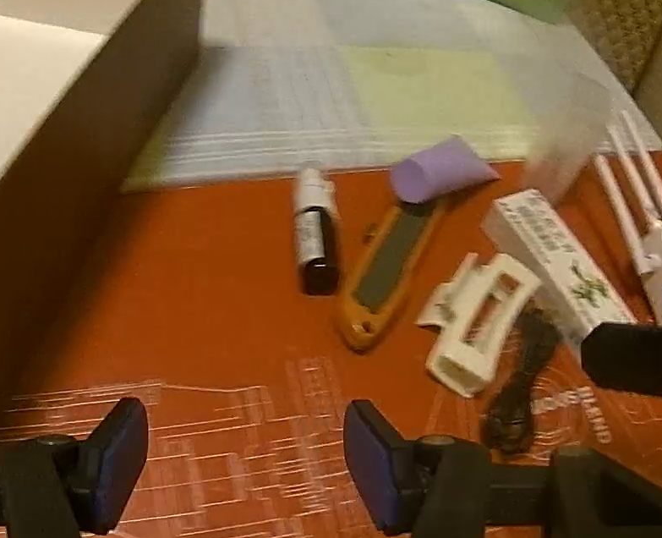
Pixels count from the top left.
[request] The surface at (298, 443) and the surface at (183, 258): which of them is farther from the lens?
[reply] surface at (183, 258)
[request] The surface at (450, 253) and the surface at (577, 513): which of them is farther from the lens?
[reply] surface at (450, 253)
[request] The surface at (409, 57) and the surface at (603, 448): which of them is farther from the lens?
[reply] surface at (409, 57)
[request] What's the depth to the surface at (229, 11)? Measure in inches. Digits only.
[reply] 19.7
[request] Say how far the surface at (298, 443) is from the surface at (409, 57). Measure in inches. Digits only.
[reply] 13.5
